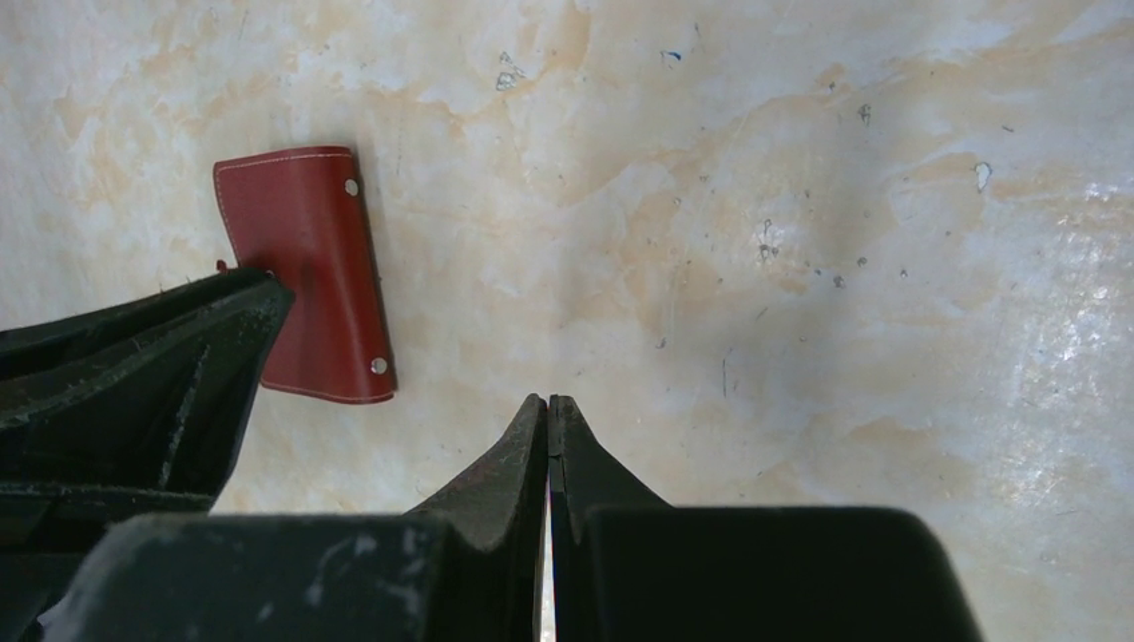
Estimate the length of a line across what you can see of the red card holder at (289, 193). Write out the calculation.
Real size ~ 10.3 cm
Edges: (281, 151), (327, 398)
Size in pixels = sqrt((327 - 281)**2 + (398 - 151)**2) = 251 px
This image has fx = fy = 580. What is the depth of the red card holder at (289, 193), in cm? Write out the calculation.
Depth = focal length * real size / size in pixels = 580 * 10.3 / 251 = 23.8 cm
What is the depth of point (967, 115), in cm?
13.3
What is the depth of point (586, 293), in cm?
19.4
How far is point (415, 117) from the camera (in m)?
0.214
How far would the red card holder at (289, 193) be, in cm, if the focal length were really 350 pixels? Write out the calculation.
Depth = focal length * real size / size in pixels = 350 * 10.3 / 251 = 14.4 cm
